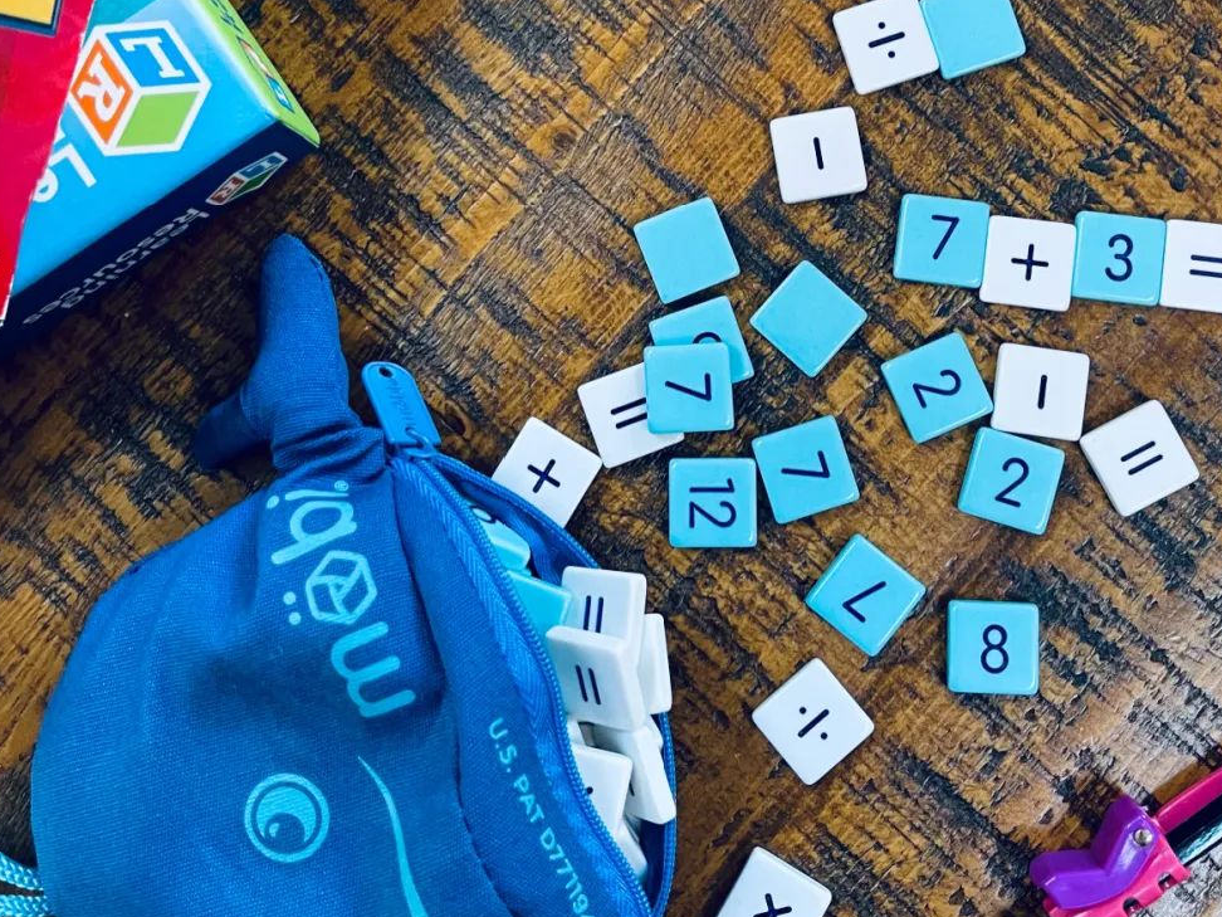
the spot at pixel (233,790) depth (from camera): 43.4 cm
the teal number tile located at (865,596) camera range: 47.3 cm
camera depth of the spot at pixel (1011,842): 47.3 cm
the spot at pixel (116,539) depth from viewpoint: 48.2 cm
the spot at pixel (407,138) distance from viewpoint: 48.4 cm
